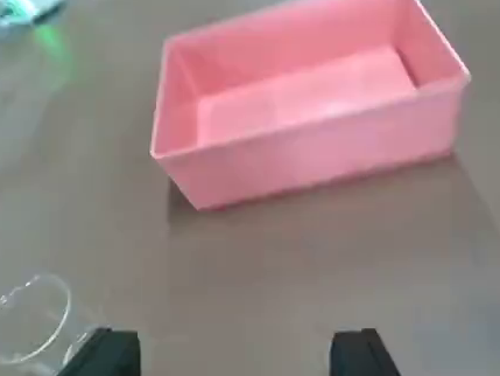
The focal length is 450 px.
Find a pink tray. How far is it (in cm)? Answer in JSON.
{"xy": [335, 84], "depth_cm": 62.4}
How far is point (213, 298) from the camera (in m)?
0.452
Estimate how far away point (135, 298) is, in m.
0.476
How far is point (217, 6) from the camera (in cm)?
87.6
